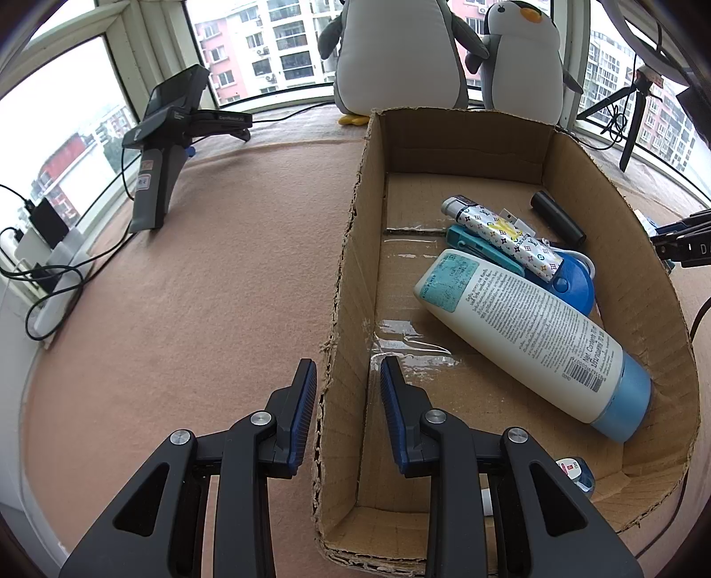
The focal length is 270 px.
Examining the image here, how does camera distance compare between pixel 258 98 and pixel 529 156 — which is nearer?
pixel 529 156

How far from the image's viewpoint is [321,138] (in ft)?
0.951

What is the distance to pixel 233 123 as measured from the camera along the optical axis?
0.852 ft

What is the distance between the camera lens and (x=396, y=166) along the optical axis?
0.216m

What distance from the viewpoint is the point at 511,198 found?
0.612 ft

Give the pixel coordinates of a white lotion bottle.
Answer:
[528, 337]

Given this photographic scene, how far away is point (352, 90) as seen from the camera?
274 millimetres

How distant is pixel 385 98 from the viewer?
0.884 feet

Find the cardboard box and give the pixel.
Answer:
(350, 266)

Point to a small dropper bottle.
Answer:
(575, 473)

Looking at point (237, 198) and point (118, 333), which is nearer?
point (118, 333)

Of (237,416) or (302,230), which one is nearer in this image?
(237,416)

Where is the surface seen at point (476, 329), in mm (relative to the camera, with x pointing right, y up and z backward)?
(56, -17, -109)

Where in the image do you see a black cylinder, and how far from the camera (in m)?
(557, 218), 0.153 m

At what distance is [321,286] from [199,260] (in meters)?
0.111

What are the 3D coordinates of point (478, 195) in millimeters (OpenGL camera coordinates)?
(106, 78, -192)

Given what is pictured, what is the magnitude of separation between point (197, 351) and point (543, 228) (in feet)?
0.854

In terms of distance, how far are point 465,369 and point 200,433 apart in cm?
14.7

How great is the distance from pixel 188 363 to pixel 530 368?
188 mm

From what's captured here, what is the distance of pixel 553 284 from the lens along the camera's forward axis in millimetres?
118

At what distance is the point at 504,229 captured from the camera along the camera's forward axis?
13.3 centimetres

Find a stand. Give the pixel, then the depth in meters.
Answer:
(169, 147), 0.223 meters

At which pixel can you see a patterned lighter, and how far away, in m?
(502, 235), 0.131 m
